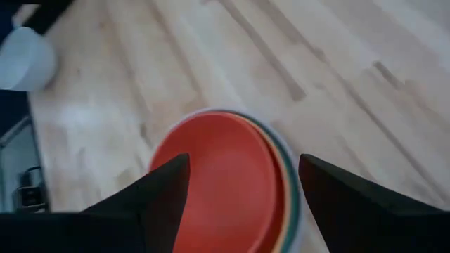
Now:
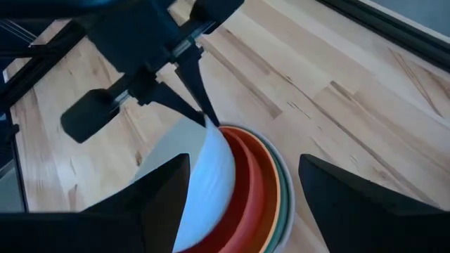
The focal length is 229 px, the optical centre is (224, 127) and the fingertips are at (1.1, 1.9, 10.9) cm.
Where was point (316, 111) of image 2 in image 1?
[348, 98]
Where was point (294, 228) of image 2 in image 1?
[305, 233]
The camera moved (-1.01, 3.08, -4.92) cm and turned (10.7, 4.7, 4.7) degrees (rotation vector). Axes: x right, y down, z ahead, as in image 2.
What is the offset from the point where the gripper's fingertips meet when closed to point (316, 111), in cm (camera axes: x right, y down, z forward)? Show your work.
Same point in image 1: (348, 98)
Lens distortion: small
Without the rotation = (348, 98) rotated by (-10.7, -4.7, -4.7) degrees = (323, 132)
Disparity in y = 132 − 111 = 21 px
Pixels from centre = 132 − 127 = 5 px
Depth = (focal length × move down − pixels from centre × move ahead) / disparity = (229 × 3.08 − 5 × (-4.92)) / 21 = (705.32 − (-24.6)) / 21 = 729.92 / 21 = 34.8 cm
Right of the camera = (x − centre x) × depth / focal length = (316 − 224) × 34.8 / 229 = 14.0 cm
Down from the camera = (y − centre y) × depth / focal length = (111 − 127) × 34.8 / 229 = -2.4 cm
Offset = (right, down, depth) − fingertips = (14.0, -2.4, 34.8) − (1.1, 1.9, 10.9) = (12.9, -4.3, 23.9) cm
Between the fingers? no
